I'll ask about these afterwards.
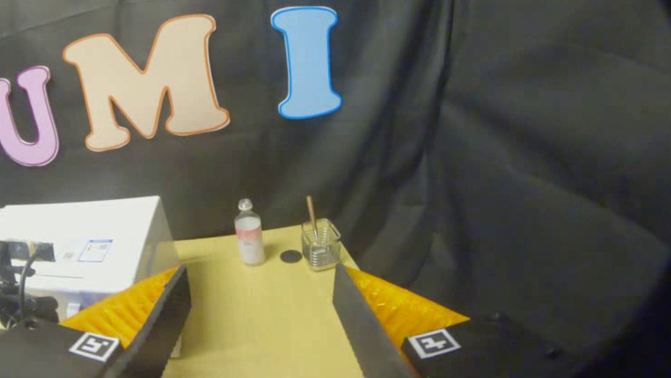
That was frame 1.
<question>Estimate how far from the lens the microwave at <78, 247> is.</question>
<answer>31.4 cm.</answer>
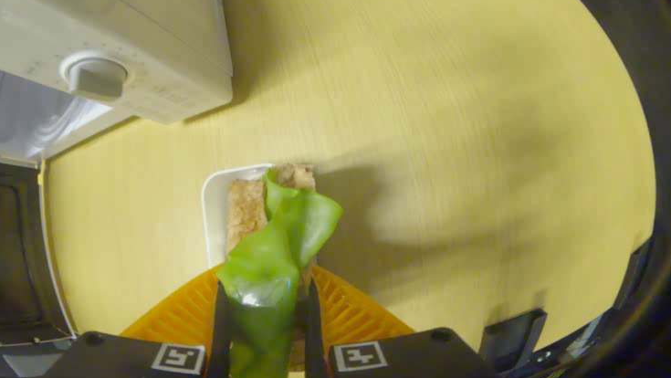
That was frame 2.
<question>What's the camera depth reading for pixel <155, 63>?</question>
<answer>14.1 cm.</answer>
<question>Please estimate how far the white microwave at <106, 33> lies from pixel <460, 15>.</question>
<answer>28.5 cm.</answer>
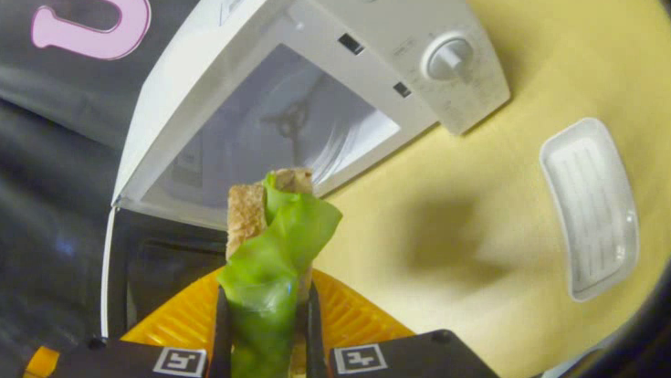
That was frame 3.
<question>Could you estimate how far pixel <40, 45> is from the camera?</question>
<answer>33.1 cm.</answer>
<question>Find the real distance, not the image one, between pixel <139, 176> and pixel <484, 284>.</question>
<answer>39.0 cm.</answer>
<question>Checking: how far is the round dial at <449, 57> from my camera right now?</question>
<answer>18.6 cm.</answer>
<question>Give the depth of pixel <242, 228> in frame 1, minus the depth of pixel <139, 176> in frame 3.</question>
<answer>35.0 cm.</answer>
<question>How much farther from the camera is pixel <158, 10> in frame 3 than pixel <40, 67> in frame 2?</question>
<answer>31.7 cm.</answer>
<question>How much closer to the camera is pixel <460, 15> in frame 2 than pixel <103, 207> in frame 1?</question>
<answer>21.2 cm.</answer>
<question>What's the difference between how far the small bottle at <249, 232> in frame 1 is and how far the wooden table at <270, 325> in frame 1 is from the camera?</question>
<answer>11.4 cm.</answer>
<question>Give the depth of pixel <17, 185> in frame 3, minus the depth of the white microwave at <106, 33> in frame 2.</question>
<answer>34.9 cm.</answer>
